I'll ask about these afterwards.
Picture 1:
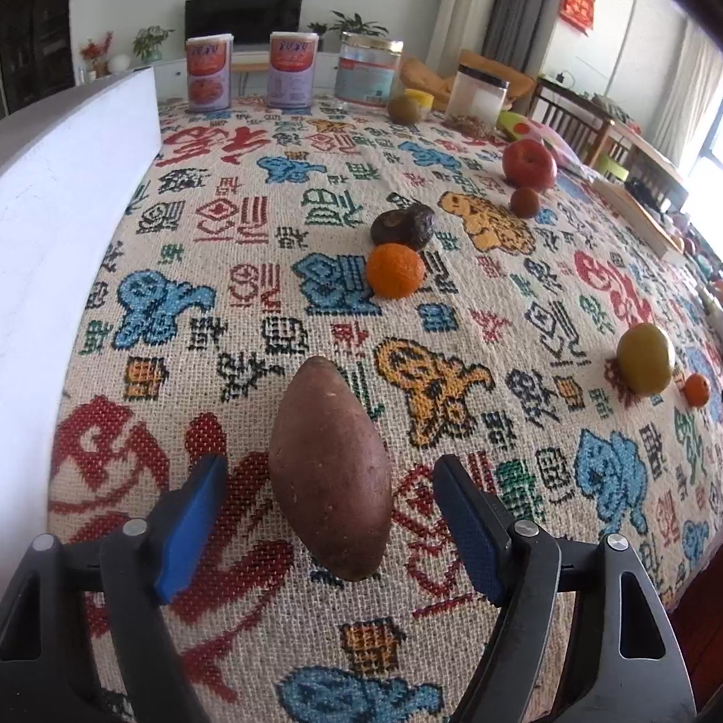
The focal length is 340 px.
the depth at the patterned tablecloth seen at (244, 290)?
7.1 inches or so.
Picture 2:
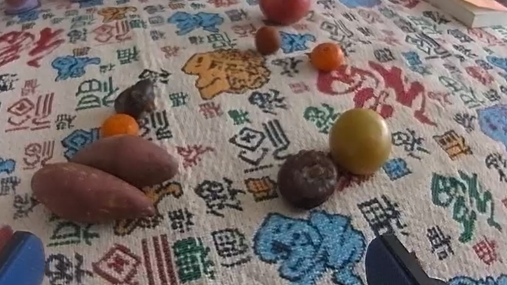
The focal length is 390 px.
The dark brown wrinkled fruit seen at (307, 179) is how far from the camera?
10.4 inches, roughly.
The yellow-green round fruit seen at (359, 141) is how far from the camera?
The camera is 10.6 inches from the yellow-green round fruit seen at (359, 141).
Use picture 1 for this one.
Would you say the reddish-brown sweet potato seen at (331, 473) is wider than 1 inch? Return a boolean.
True
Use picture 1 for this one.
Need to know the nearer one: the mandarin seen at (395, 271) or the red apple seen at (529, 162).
The mandarin is nearer the lens.
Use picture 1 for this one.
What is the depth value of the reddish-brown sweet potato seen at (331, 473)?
The camera is 3.7 inches from the reddish-brown sweet potato seen at (331, 473).
